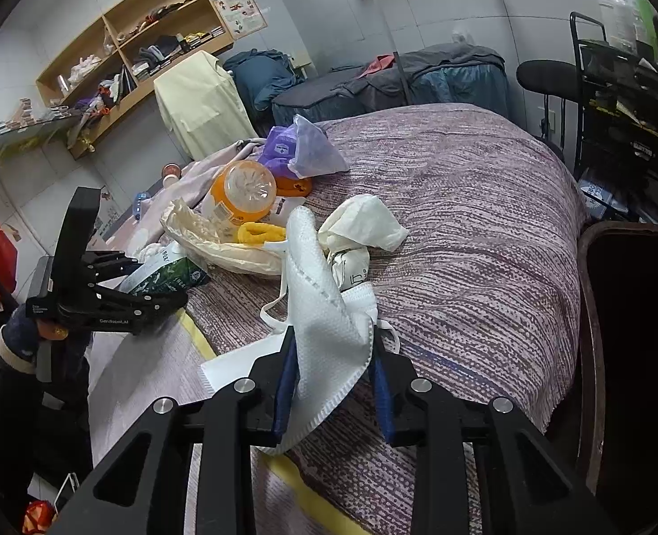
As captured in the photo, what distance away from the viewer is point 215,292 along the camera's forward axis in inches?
9.60

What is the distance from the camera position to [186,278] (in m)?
0.253

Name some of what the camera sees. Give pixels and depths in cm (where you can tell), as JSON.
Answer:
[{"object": "wadded white wrapper", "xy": [359, 228], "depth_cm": 20.9}, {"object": "white face mask", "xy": [328, 335], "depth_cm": 9.3}, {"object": "dark bin", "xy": [635, 335]}]

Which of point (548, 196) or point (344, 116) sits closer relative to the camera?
point (548, 196)

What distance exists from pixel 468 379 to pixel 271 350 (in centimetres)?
9.1

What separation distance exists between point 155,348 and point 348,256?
0.660 feet

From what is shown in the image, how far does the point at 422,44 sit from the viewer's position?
1064 millimetres

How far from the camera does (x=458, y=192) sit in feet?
0.628

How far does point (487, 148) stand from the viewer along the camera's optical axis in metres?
0.213

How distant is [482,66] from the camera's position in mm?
638

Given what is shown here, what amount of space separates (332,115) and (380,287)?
1026 millimetres

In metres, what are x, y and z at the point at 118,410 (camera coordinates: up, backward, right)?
(-0.135, -0.176, -0.200)

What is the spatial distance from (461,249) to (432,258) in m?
0.022

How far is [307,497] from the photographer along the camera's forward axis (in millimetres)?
85

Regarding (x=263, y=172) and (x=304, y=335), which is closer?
(x=304, y=335)

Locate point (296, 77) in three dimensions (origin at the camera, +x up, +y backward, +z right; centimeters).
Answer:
(166.3, -197.7, -28.9)

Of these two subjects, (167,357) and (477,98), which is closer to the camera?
(167,357)

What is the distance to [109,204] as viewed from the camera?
5.105 feet
